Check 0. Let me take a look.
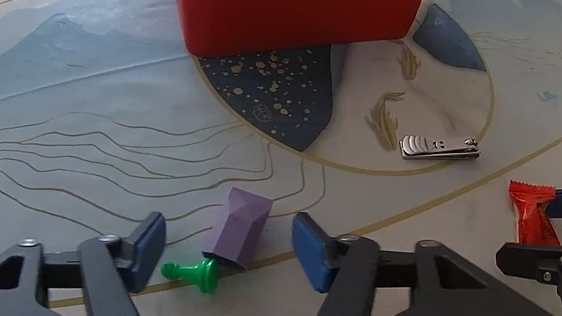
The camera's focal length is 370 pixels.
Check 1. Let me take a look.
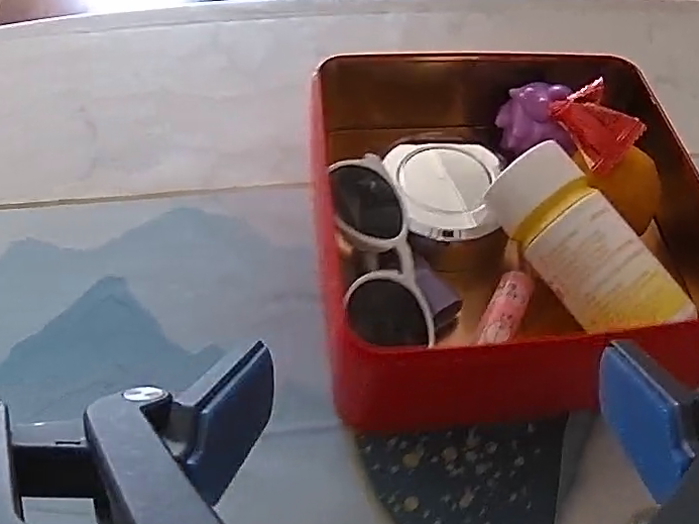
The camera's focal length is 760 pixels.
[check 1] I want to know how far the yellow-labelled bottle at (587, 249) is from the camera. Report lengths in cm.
It's 31.5 centimetres away.
